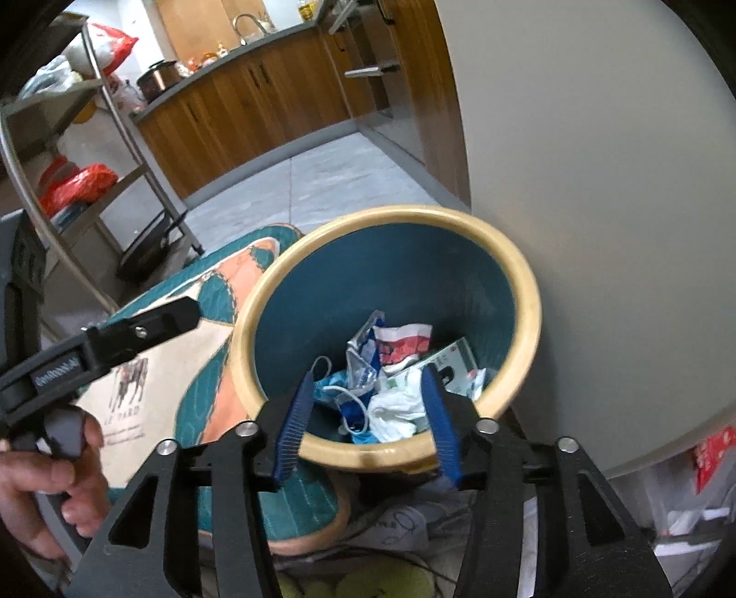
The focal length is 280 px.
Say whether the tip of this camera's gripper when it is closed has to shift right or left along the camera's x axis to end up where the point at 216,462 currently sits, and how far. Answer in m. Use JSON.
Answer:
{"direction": "left", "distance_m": 0.040}

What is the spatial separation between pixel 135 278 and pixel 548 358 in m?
1.203

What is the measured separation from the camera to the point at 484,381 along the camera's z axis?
0.318 metres

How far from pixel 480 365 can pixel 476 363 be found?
0.011 m

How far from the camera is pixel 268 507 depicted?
162 millimetres

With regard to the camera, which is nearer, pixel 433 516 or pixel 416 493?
pixel 433 516

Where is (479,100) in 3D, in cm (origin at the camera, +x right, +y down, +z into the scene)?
(8.9, -16.5, 17.3)

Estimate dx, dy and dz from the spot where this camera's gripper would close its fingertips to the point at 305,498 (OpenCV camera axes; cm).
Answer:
(-5.0, 11.4, 5.0)

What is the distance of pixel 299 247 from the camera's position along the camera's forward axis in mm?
296

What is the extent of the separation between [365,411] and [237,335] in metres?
0.148

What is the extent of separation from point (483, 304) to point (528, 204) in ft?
0.400

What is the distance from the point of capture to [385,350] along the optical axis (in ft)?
1.258

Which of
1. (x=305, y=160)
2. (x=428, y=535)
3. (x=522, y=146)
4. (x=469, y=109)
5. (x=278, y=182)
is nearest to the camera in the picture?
(x=522, y=146)

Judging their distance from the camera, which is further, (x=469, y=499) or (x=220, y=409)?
(x=469, y=499)

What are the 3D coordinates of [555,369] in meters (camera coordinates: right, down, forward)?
(0.178, 0.062, 0.224)

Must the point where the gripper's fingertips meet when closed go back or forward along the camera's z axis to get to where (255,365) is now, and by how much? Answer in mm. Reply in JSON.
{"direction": "forward", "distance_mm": 95}

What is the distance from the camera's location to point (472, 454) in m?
0.068

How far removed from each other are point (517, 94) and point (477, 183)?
124 mm

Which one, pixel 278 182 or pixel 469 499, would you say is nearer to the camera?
pixel 469 499

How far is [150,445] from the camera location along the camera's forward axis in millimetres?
212

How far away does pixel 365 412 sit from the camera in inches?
11.03

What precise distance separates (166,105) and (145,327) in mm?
1805

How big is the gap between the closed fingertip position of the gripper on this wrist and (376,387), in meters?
0.198

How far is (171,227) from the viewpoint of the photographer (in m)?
0.774

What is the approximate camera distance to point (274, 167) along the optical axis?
57.06 inches

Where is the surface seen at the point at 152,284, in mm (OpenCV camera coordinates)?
(-728, -70, 749)

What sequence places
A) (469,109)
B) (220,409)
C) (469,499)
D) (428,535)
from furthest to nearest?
(469,499) > (428,535) > (220,409) > (469,109)
